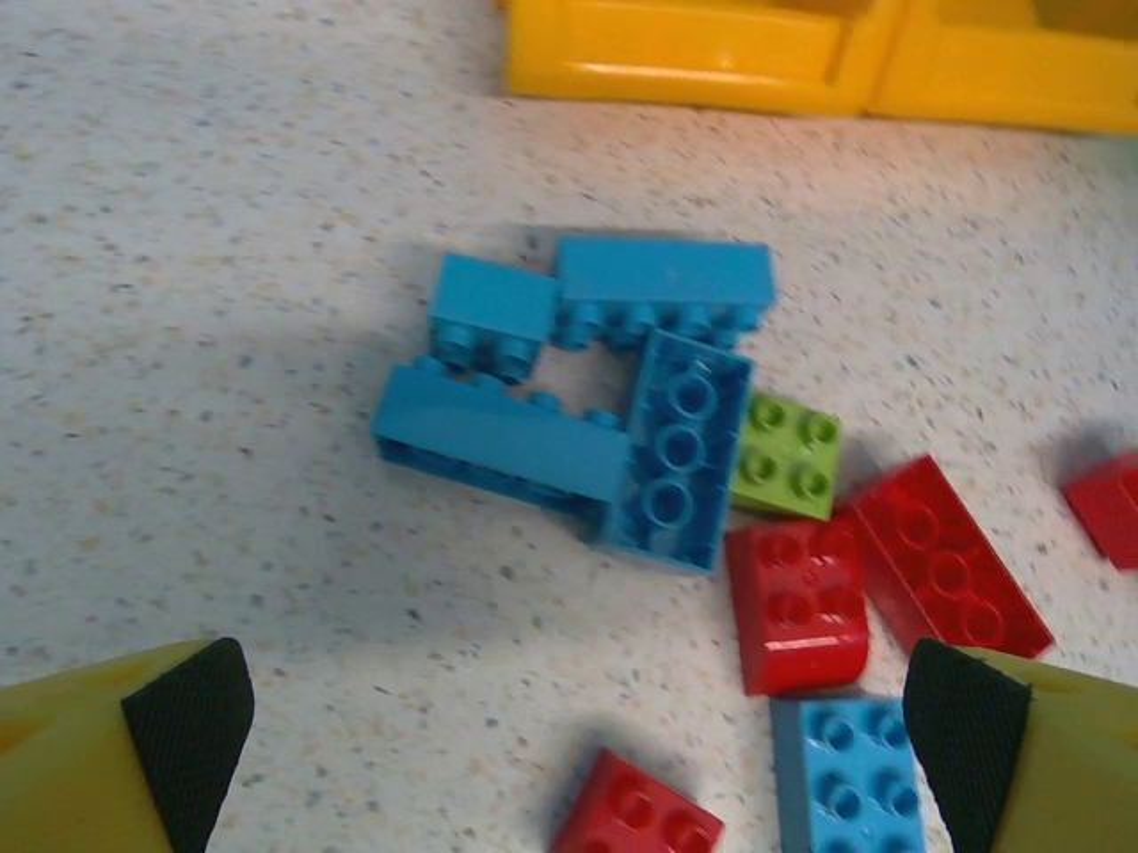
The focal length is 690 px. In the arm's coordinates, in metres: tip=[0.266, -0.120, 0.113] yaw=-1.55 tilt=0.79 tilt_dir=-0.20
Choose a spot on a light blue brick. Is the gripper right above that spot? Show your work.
Light blue brick: at (491, 310)
Where the gripper would land: (503, 655)
Gap right in the image ≈ -0.009 m
Gap up in the image ≈ 0.088 m
Image right, in the arm's axes = (cos(yaw), sin(yaw)) = (cos(-1.55), sin(-1.55)) = (0.021, -1.000)
Image up, in the arm's axes = (-sin(yaw), cos(yaw)) = (1.000, 0.021)
Move = gap right × image right + gap up × image up = -0.009 × (0.021, -1.000) + 0.088 × (1.000, 0.021) = (0.088, 0.011) m
Goal = tip + move = (0.266, -0.120) + (0.088, 0.011) = (0.354, -0.109) m
Length of the move = √(0.088² + 0.011²) = 0.089 m
Lined up (within 0.02 m)? 0.089 ≥ 0.02, so no
